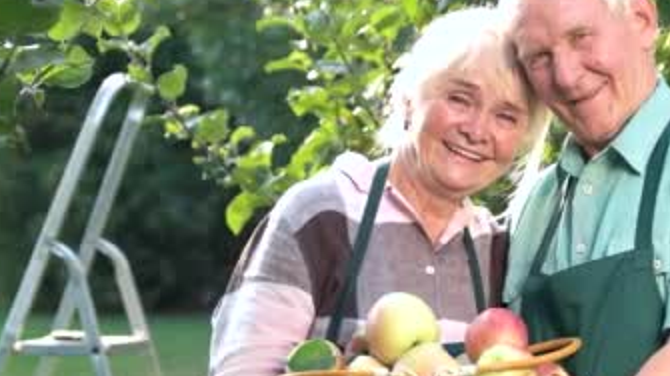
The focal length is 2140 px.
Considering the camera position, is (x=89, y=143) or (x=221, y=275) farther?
(x=221, y=275)

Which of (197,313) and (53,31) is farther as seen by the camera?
(197,313)

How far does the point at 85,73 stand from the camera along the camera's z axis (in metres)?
2.26

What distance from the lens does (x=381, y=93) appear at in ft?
15.3

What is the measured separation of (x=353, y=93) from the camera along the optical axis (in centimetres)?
492

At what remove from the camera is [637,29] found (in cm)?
288

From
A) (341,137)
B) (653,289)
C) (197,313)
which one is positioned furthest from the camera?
(197,313)

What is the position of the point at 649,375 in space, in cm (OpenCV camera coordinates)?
(39, 23, 268)

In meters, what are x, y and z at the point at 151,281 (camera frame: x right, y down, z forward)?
(-1.73, 0.87, 20.13)

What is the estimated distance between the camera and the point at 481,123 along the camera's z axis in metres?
2.94

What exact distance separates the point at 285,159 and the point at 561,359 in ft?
44.9

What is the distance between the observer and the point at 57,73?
88.0 inches

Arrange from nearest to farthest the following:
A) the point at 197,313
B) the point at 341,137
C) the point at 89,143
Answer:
the point at 341,137, the point at 89,143, the point at 197,313

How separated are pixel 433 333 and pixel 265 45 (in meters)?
15.4

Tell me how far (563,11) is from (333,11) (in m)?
2.32

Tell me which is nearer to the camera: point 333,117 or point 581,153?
point 581,153

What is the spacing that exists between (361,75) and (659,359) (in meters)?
2.31

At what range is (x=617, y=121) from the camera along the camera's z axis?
9.39ft

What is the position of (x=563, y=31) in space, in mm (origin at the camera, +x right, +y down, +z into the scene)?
(299, -206, 2822)

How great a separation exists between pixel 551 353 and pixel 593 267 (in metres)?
0.20

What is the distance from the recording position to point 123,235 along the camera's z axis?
1931 centimetres

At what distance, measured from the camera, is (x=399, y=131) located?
10.2 feet

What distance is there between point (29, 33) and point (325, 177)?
1389 mm
